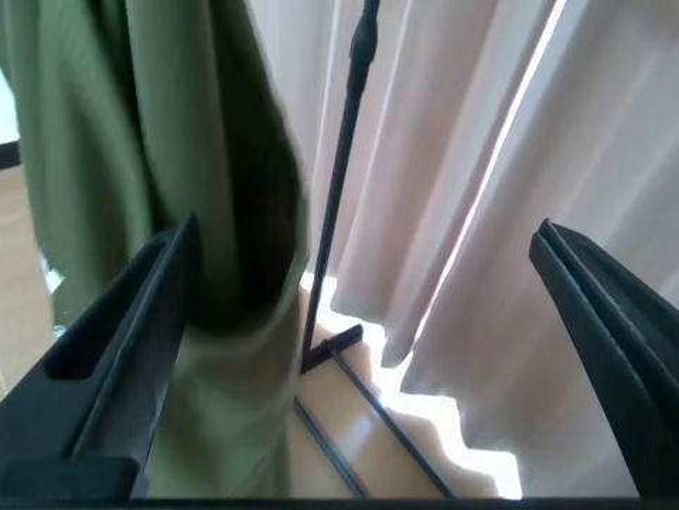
In camera coordinates, pixel (399, 471) has a depth of 945 mm.
Of the pair pixel (316, 490) and pixel (587, 279), the one farther out is pixel (316, 490).
From the viewpoint of this photo, pixel (372, 435) is 990 mm away.
The camera is separated from pixel (320, 411) by 1021 mm.
The Euclidean distance from pixel (587, 279) to pixel (316, 490) measures 937 mm.
Pixel (384, 418) is at a depth of 1017 mm.
The Euclidean distance from pixel (399, 471) to pixel (304, 439) measures 208 mm.
